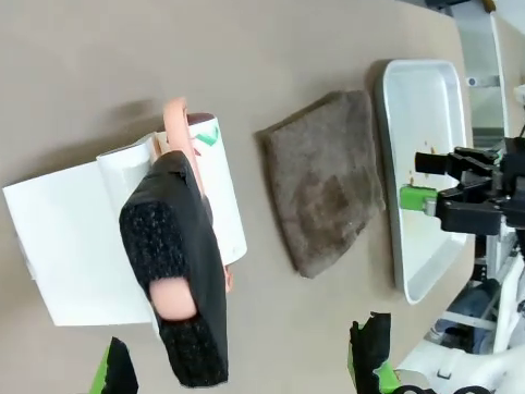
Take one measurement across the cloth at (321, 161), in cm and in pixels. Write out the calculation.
True size ≈ 16.5 cm
Endpoints: (314, 105), (336, 260)
Apparent size = √((336 − 314)² + (260 − 105)²) = 157 px
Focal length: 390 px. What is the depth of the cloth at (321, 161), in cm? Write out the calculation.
Depth = focal length × true size / apparent size = 390 × 16.5 / 157 = 41.0 cm
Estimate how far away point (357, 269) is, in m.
0.497
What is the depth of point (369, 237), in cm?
50.8
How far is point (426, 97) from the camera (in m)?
0.588
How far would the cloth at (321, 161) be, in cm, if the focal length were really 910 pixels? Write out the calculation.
Depth = focal length × true size / apparent size = 910 × 16.5 / 157 = 95.6 cm
